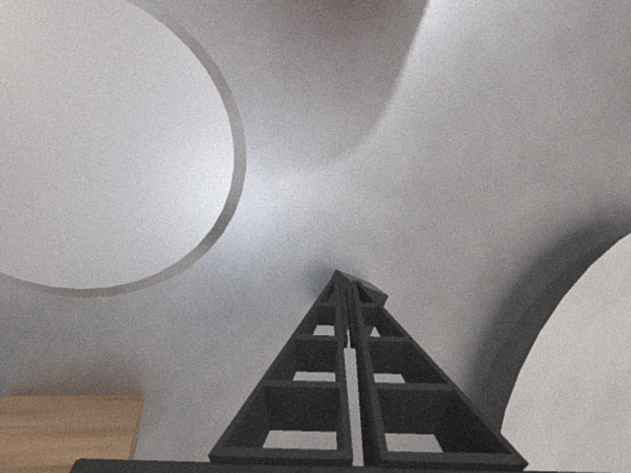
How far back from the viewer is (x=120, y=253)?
89mm

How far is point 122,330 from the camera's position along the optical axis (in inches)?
4.94

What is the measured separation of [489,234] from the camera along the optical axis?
171 millimetres

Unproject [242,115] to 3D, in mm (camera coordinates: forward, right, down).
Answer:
(124, -29, -48)

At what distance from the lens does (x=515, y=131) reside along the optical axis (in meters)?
0.16

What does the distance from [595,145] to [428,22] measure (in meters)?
0.13

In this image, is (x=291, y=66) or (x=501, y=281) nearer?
(x=291, y=66)

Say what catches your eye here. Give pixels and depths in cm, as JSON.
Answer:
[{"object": "can", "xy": [110, 147], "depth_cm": 8.4}, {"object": "block", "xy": [66, 431], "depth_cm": 10.8}]

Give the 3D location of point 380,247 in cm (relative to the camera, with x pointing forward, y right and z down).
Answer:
(15.3, 3.1, 0.5)

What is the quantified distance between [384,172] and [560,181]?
0.11 m

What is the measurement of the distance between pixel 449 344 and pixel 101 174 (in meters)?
0.18

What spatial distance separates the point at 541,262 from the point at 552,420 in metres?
0.11

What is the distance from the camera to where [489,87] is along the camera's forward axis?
0.15 metres

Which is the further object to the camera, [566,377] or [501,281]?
[566,377]

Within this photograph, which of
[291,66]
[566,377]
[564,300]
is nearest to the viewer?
[291,66]

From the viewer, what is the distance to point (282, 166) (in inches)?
5.20

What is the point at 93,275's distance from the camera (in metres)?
0.09

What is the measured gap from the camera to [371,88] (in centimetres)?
13.7
